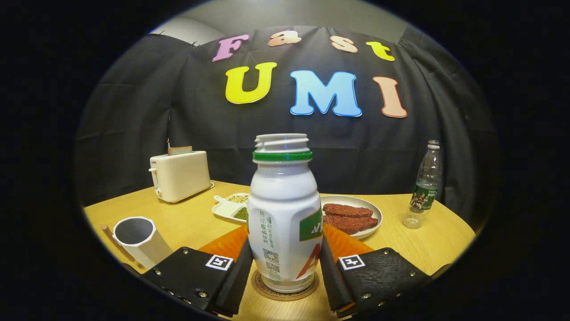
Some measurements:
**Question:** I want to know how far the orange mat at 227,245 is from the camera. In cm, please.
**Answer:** Approximately 9.1 cm.

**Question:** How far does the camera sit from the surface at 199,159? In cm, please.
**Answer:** I'd say 49.7 cm.

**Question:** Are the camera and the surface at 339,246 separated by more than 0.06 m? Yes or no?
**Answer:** Yes

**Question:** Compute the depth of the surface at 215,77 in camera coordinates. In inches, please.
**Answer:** The depth is 28.1 in.

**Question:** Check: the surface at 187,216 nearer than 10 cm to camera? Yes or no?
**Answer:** No

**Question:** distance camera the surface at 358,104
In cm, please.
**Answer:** About 57.9 cm.

